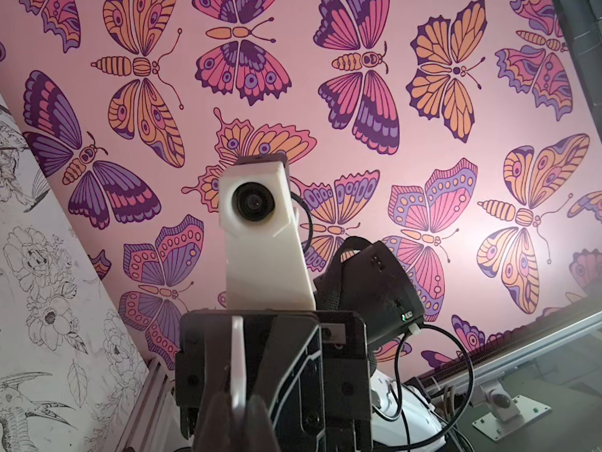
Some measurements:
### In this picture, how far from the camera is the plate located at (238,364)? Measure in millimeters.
approx. 99 mm

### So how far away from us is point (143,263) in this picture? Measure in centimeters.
approx. 65.6 cm

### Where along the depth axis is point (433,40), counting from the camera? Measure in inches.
approx. 26.8 in

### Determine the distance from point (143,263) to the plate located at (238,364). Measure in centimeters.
approx. 62.9 cm

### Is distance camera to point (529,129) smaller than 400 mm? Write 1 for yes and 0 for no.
0

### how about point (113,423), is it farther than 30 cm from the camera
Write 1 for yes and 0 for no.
1

